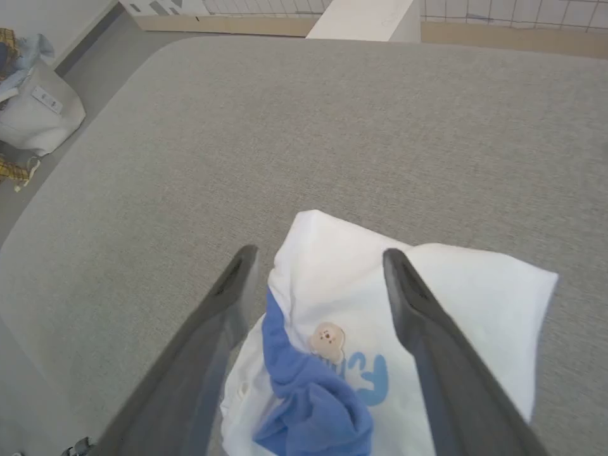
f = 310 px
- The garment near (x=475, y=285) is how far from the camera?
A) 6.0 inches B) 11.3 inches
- A
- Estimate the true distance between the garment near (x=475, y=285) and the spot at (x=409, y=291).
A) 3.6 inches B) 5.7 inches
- A
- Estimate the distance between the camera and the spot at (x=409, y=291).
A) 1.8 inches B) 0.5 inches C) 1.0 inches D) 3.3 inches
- D
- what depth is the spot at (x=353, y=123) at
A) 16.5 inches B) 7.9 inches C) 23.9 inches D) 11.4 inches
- D
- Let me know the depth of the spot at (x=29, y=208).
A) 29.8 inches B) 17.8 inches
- B
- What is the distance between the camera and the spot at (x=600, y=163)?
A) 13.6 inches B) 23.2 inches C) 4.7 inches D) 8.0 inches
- D
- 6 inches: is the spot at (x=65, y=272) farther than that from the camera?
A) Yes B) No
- A
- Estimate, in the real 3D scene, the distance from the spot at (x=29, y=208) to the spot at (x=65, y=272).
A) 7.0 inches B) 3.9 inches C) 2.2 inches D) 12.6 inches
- A
